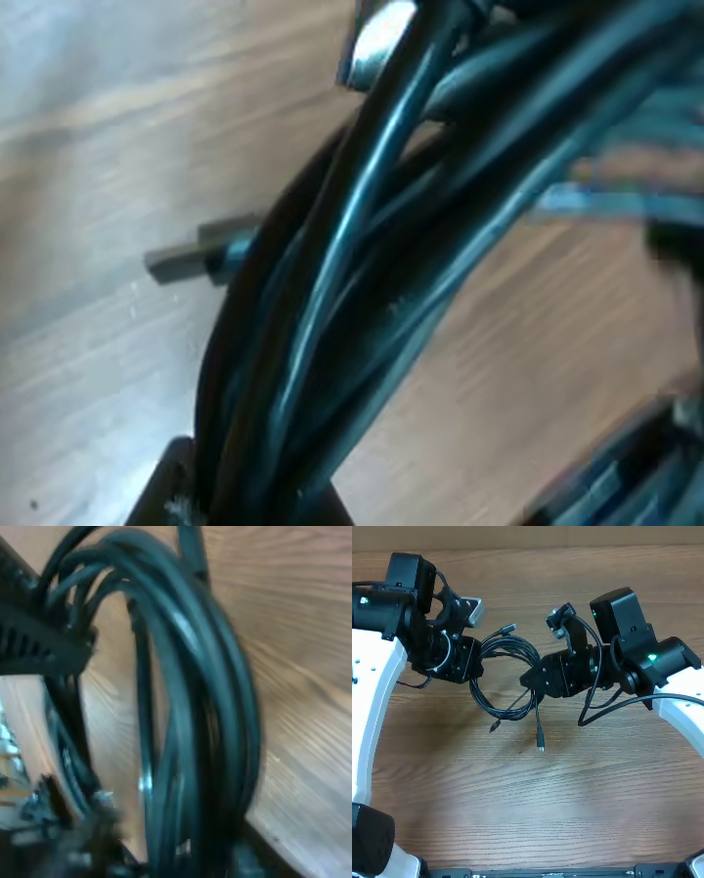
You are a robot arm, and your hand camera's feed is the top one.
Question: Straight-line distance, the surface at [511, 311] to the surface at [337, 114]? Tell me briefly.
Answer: Straight line: 15.9 centimeters.

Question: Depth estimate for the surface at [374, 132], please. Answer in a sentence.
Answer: I'd say 7.1 centimeters.

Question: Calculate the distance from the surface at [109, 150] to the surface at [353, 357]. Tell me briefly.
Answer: Just about 23.7 centimeters.

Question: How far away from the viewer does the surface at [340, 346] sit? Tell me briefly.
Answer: Close to 7.6 centimeters.

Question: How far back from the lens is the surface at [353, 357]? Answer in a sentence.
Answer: The surface at [353, 357] sits about 7.6 centimeters away.

